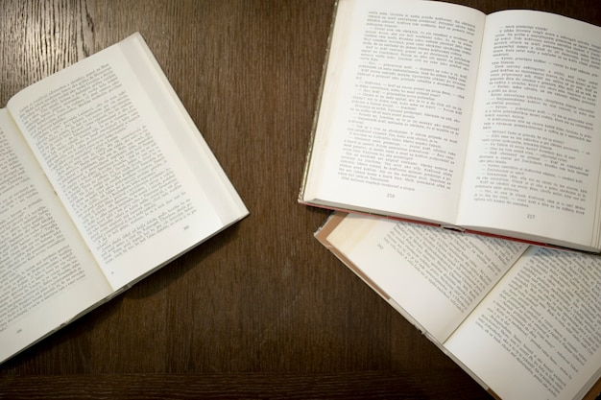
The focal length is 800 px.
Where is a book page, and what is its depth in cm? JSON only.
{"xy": [122, 159], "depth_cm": 71.4}
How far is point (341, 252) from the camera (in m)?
0.717
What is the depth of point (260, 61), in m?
0.735
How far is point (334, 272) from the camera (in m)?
0.722
